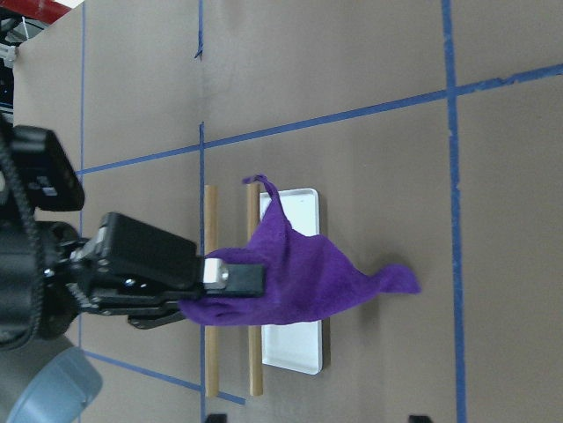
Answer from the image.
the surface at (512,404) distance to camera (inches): 15.8
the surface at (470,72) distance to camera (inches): 17.1
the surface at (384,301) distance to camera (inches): 19.1
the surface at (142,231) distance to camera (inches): 8.8
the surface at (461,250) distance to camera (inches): 17.1
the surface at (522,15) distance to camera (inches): 15.9
